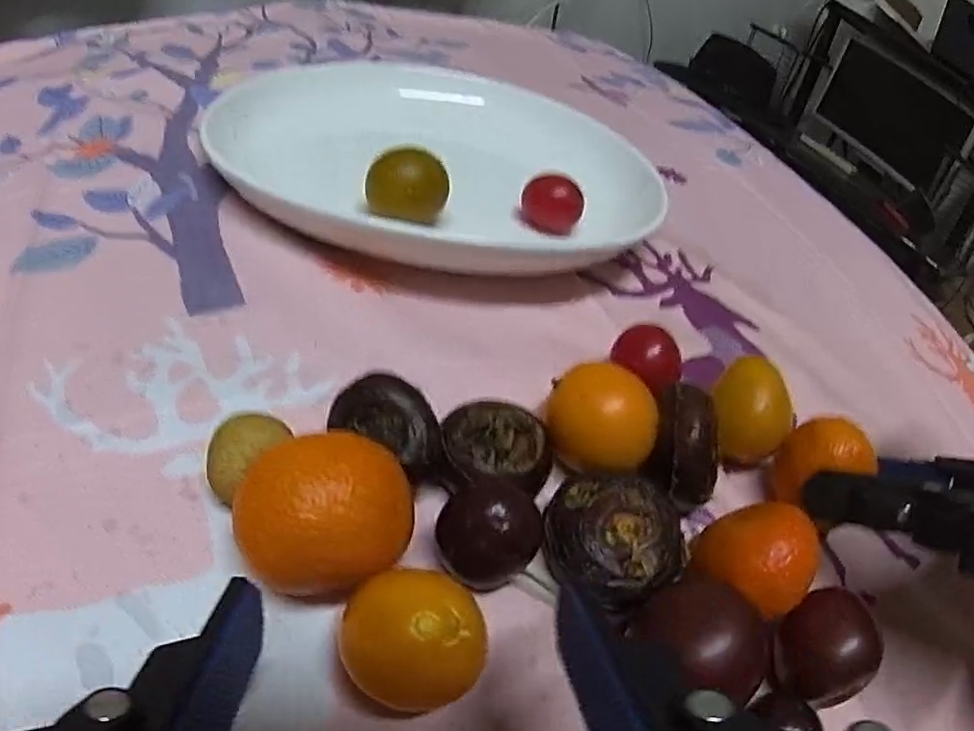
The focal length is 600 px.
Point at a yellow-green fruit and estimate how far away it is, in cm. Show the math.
Position in the image: (242, 437)
Edges: (208, 484), (270, 414)
Apparent span = sqrt((270 - 208)**2 + (484 - 414)**2) = 94 px
Actual span ~ 2.6 cm
Distance = focal length * actual span / apparent span = 600 * 2.6 / 94 = 16.6 cm
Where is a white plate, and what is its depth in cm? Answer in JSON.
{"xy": [296, 141], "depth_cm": 30.8}
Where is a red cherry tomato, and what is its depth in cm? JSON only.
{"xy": [553, 202], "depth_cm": 26.5}
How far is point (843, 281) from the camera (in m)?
0.337
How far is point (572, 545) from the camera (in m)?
0.159
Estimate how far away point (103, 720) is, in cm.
6.8
